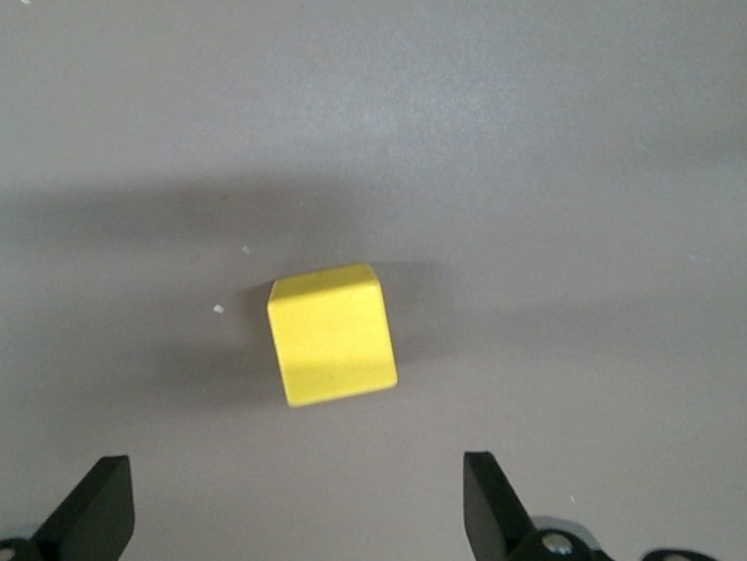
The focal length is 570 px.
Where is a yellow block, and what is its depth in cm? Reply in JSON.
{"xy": [326, 315], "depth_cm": 24.7}
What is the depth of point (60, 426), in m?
0.294
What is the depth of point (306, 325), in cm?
24.7
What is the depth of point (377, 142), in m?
0.275
